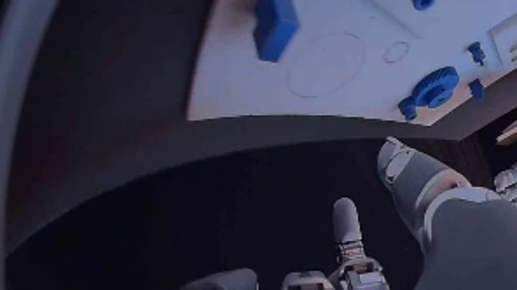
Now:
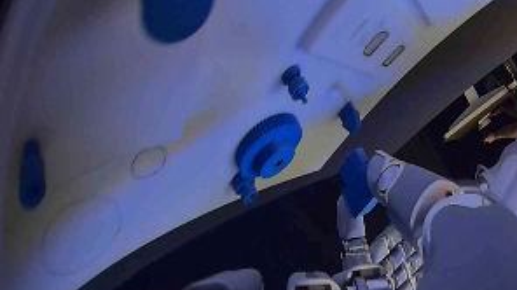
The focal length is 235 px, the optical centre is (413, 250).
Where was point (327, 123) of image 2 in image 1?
[464, 86]
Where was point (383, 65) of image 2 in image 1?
[512, 59]
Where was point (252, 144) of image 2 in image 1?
[432, 81]
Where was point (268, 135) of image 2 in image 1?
[443, 79]
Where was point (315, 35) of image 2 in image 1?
[500, 30]
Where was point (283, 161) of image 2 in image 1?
[443, 99]
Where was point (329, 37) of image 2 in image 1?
[505, 34]
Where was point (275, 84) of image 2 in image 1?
[465, 48]
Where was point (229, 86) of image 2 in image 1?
[454, 36]
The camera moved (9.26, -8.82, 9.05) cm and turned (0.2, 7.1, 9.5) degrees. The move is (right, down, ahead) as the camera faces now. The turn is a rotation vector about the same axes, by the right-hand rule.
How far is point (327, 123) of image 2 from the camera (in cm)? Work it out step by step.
Match in image 1: (464, 86)
Lens distortion: too large to triangulate
Depth by eye ≈ 23.1 cm
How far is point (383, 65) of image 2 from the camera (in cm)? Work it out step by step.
Match in image 1: (512, 59)
Lens distortion: too large to triangulate
Depth by eye ≈ 19.0 cm
